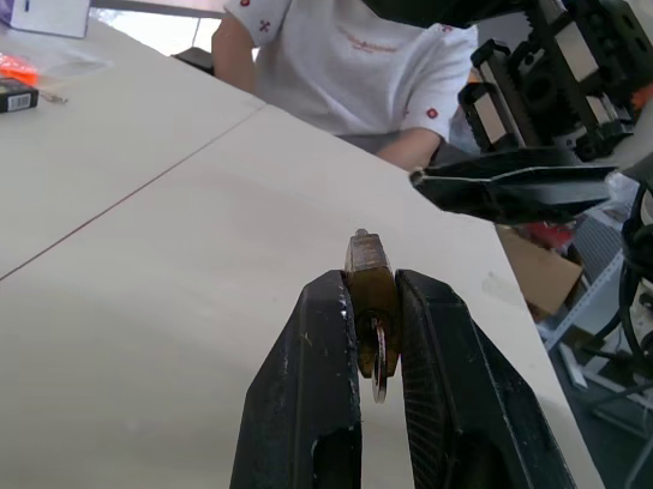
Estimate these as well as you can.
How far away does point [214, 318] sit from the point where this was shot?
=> 11.0 inches.
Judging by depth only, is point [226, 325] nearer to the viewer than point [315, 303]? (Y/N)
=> N.
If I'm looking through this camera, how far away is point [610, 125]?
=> 5.8 inches.
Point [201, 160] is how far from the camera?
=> 17.7 inches.
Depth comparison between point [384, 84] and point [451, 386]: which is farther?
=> Point [384, 84].
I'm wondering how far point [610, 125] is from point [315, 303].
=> 4.8 inches.
